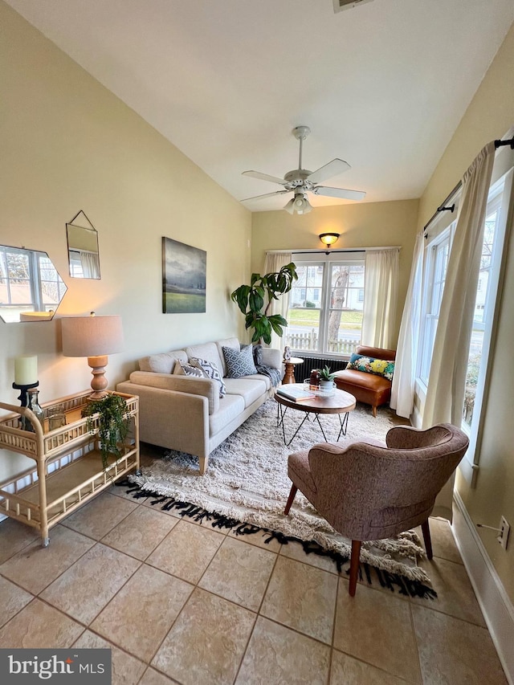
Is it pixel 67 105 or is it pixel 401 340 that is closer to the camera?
pixel 67 105

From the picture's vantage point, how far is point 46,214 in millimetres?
1879

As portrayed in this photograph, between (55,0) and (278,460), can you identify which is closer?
(55,0)

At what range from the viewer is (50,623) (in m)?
1.18

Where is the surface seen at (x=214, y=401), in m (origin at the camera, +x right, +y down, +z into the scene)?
(-0.35, 0.48, 2.32)

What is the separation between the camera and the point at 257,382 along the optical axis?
3.35 metres

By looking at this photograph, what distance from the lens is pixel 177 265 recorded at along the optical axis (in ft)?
10.4

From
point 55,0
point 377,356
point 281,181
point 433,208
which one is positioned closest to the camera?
point 55,0

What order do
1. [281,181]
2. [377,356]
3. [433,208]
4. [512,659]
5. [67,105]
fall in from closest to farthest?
[512,659], [67,105], [281,181], [433,208], [377,356]

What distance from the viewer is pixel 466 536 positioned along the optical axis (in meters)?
1.58

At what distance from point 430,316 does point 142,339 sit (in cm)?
326

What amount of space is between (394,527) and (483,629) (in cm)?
50

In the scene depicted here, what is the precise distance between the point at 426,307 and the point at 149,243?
3283 mm

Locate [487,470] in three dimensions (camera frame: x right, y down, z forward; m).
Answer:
(1.21, 0.67, 1.47)

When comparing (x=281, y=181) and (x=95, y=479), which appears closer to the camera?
(x=95, y=479)

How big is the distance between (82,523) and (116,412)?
677 millimetres

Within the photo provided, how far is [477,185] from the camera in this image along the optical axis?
162cm

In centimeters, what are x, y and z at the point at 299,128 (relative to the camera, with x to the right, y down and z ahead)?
(39, -192, 253)

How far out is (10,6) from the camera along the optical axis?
160cm

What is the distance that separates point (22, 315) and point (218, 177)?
2909mm

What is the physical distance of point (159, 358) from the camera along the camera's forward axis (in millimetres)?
2695

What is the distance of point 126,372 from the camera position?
263 cm

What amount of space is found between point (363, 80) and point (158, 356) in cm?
274
